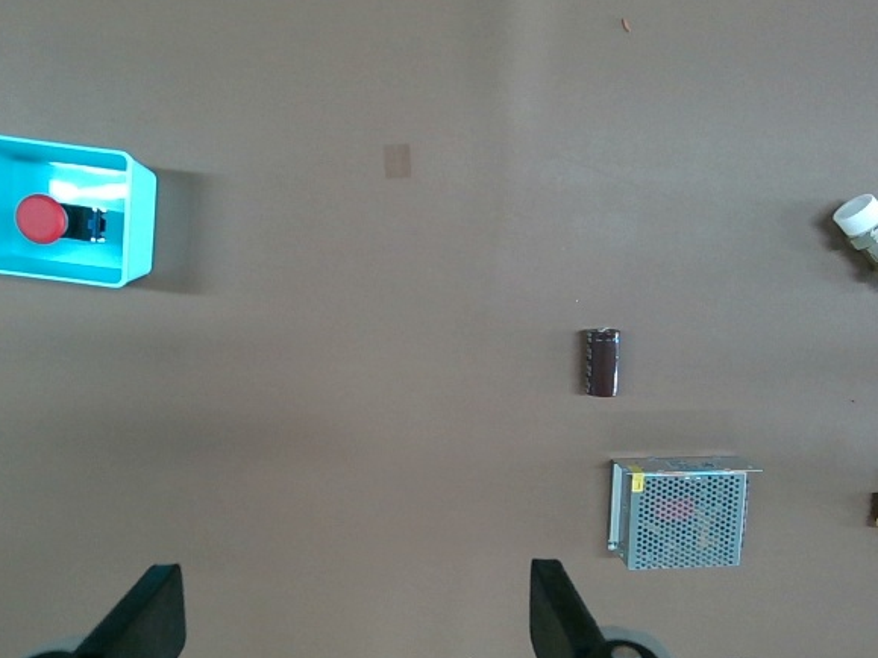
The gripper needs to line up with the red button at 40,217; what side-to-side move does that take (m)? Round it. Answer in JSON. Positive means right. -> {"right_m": -0.27}
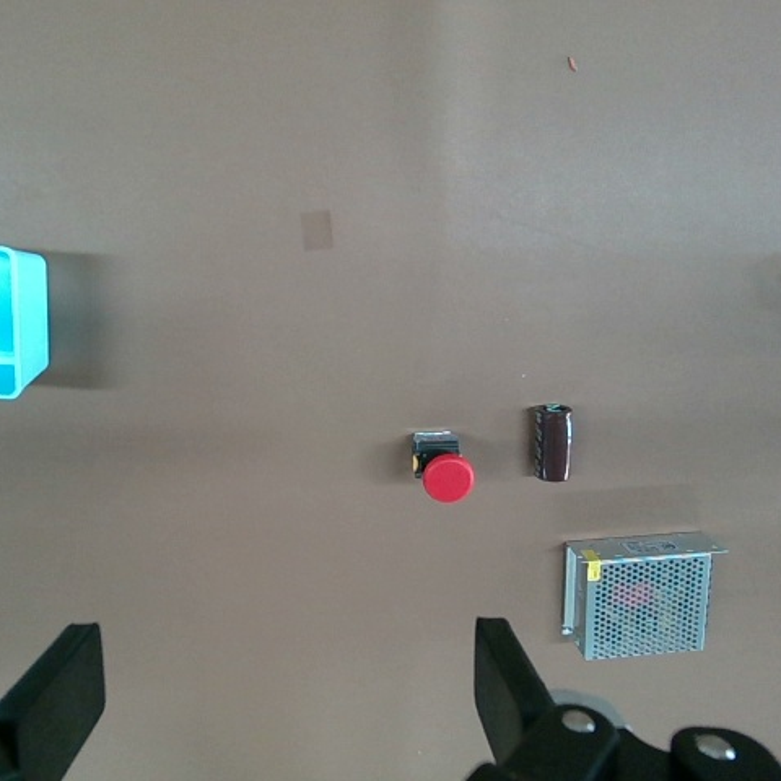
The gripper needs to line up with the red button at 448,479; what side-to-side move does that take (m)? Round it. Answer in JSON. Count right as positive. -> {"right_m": 0.10}
